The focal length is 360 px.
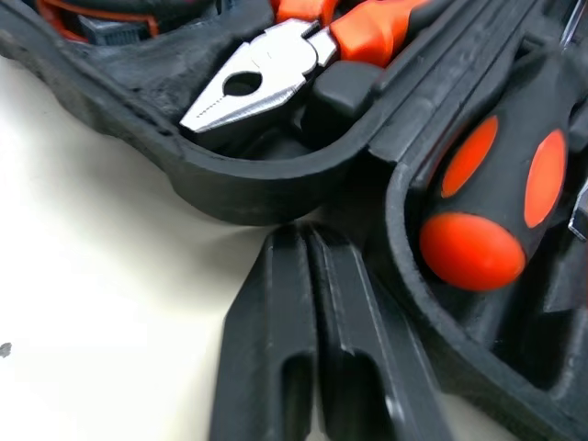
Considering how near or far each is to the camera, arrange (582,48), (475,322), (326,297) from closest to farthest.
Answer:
(326,297) → (475,322) → (582,48)

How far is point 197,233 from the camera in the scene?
10.4 centimetres

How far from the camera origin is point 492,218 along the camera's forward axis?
7.4cm

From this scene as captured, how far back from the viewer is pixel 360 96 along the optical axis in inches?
3.57

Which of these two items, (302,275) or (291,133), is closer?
(302,275)

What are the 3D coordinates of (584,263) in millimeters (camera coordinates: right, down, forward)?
(78, 12, 94)

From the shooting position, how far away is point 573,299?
0.09m

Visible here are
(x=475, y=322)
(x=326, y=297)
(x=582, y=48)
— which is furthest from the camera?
(x=582, y=48)

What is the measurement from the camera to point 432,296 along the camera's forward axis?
0.07 metres

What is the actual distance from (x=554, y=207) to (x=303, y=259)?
0.205ft

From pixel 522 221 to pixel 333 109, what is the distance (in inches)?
1.98

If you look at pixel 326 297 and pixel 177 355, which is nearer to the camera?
pixel 326 297

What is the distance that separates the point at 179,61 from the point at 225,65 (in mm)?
11

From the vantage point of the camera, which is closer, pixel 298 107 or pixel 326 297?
pixel 326 297

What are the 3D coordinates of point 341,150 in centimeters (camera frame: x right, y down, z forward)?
(1.0, -1.5, 7.8)

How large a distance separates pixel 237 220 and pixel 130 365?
0.144ft

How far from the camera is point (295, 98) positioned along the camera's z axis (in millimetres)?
93

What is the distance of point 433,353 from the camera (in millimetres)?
68

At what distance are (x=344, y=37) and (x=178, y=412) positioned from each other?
0.360 ft

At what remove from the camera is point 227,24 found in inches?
4.01

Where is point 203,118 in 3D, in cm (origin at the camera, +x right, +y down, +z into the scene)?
(-2.0, -2.3, 8.2)

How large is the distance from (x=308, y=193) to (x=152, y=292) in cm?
5.0

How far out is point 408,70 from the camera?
0.310ft
